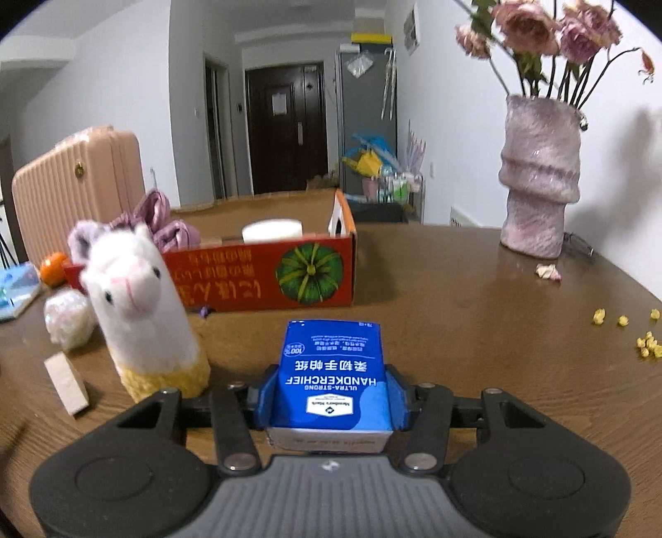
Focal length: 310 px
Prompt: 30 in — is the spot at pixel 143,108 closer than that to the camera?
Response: nope

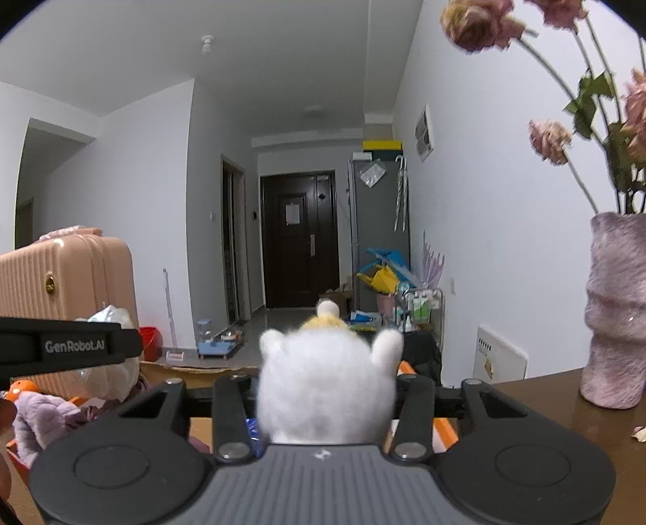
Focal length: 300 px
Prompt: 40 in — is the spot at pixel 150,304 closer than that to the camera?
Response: nope

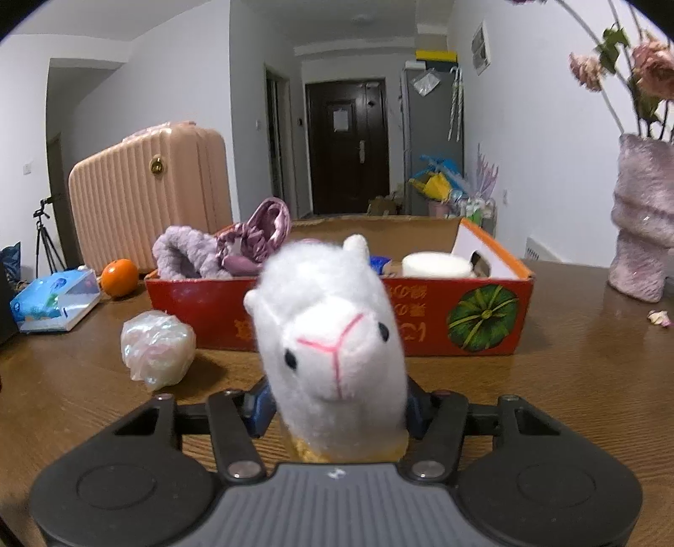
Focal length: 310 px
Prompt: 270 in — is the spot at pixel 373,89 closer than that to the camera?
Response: yep

